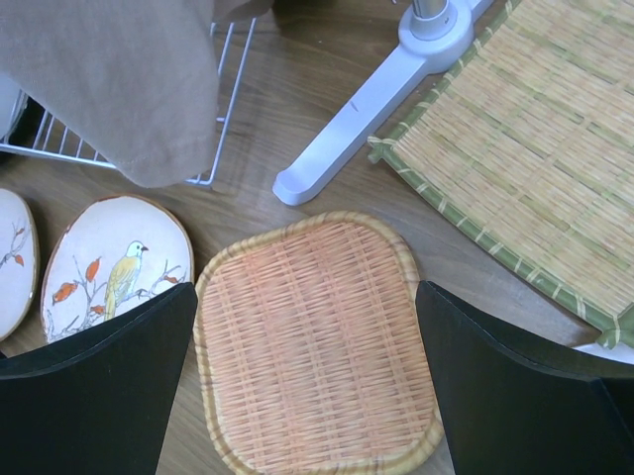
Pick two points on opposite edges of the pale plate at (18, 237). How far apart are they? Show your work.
Actual size: about 14.7 cm
Edges: (19, 197), (19, 323)
Size in pixels = 323 - 197 = 126 px
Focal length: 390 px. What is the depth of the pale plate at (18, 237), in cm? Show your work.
Distance = focal length * actual size / size in pixels = 390 * 14.7 / 126 = 45.5 cm
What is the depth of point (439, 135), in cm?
30.5
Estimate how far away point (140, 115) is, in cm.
20.7
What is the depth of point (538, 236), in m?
0.271
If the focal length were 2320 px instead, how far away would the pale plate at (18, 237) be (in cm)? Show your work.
Distance = focal length * actual size / size in pixels = 2320 * 14.7 / 126 = 270.7 cm
